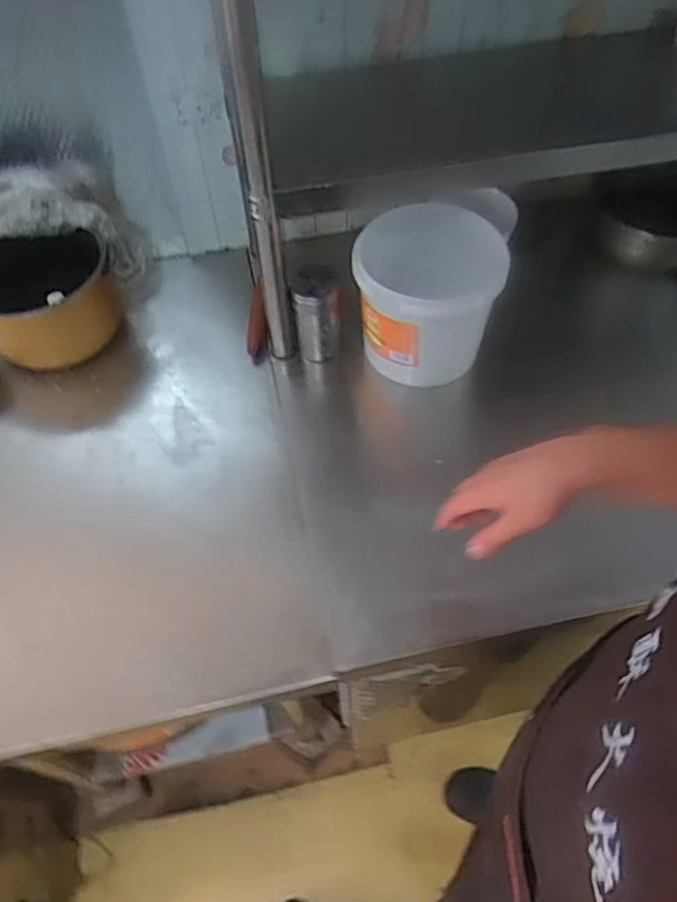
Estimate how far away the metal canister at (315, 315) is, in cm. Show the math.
Edges: (314, 266), (316, 363)
Physical size ≈ 14.3 cm
Apparent size = √((316 − 314)² + (363 − 266)²) = 97 px
Focal length ≈ 630 px
Depth = focal length × physical size ÷ apparent size = 630 × 14.3 ÷ 97 = 92.9 cm
